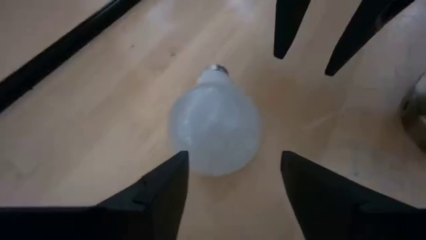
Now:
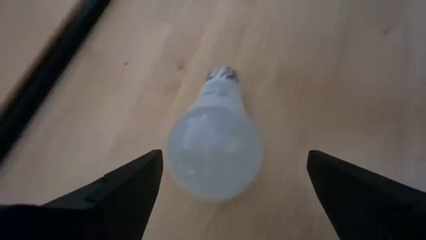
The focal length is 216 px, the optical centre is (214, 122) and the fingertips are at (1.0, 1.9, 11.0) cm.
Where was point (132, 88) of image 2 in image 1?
[129, 64]
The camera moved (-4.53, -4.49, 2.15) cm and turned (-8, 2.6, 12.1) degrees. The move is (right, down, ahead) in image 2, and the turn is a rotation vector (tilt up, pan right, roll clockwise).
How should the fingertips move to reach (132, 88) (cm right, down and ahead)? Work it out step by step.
Match in image 1: (129, 64)
Lens distortion: small
With the camera's turn undone = (129, 64) rotated by (8, -2.6, -12.1) degrees = (99, 51)
Disparity in y = 51 − 88 = -37 px
Pixels from centre = 51 − 122 = -71 px
Depth = (focal length × move down − pixels from centre × move ahead) / disparity = (216 × (-4.49) − (-71) × 2.15) / (-37) = (-969.84 − (-152.65)) / (-37) = -817.19 / (-37) = 22.1 cm
Right of the camera = (x − centre x) × depth / focal length = (132 − 214) × 22.1 / 216 = -8.4 cm
Down from the camera = (y − centre y) × depth / focal length = (88 − 122) × 22.1 / 216 = -3.5 cm
Offset = (right, down, depth) − fingertips = (-8.4, -3.5, 22.1) − (1.0, 1.9, 11.0) = (-9.4, -5.4, 11.1) cm
If I closed now, would that point be between the fingertips? no
